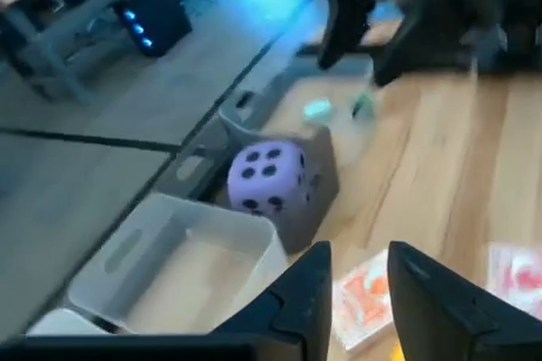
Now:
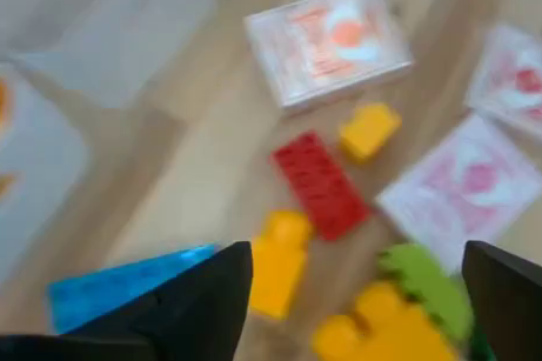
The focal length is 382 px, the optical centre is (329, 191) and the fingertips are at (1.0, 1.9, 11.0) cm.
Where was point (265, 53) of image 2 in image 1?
[333, 316]
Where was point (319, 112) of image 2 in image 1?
[374, 348]
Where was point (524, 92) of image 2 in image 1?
[530, 289]
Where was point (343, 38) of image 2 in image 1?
[379, 289]
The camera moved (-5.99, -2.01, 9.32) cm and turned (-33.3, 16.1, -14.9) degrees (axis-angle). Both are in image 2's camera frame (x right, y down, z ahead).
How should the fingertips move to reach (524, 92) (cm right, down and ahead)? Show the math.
Match in image 1: (530, 289)
Lens distortion: small
Without the rotation = (530, 289) rotated by (33.3, -16.1, 14.9) degrees = (406, 94)
Shift in x = 406 - 524 = -118 px
Pixels from centre = 406 - 329 = 77 px
Depth = (focal length × move right - pixels from centre × move ahead) / shift = (382 × (-5.99) - 77 × 9.32) / (-118) = (-2288.18 - 717.64) / (-118) = -3005.82 / (-118) = 25.5 cm
Right of the camera ≈ 13.2 cm
Down from the camera ≈ -6.7 cm
From the fingertips = (right, down, depth) - fingertips = (13.2, -6.7, 25.5) - (1.0, 1.9, 11.0) = (12.2, -8.6, 14.5) cm
Between the fingers? no
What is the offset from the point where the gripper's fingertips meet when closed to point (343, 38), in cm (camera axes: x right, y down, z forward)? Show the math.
Match in image 1: (379, 289)
Lens distortion: small
Without the rotation = (379, 289) rotated by (33.3, -16.1, 14.9) degrees = (272, 56)
Shift in x = 272 - 343 = -71 px
Pixels from centre = 272 - 329 = -57 px
Depth = (focal length × move right - pixels from centre × move ahead) / shift = (382 × (-5.99) - (-57) × 9.32) / (-71) = (-2288.18 - (-531.24)) / (-71) = -1756.94 / (-71) = 24.7 cm
Right of the camera = (x - centre x) × depth / focal length = (343 - 329) × 24.7 / 382 = 0.9 cm
Down from the camera = (y - centre y) × depth / focal length = (38 - 191) × 24.7 / 382 = -9.9 cm
From the fingertips = (right, down, depth) - fingertips = (0.9, -9.9, 24.7) - (1.0, 1.9, 11.0) = (-0.1, -11.8, 13.7) cm
Between the fingers? no
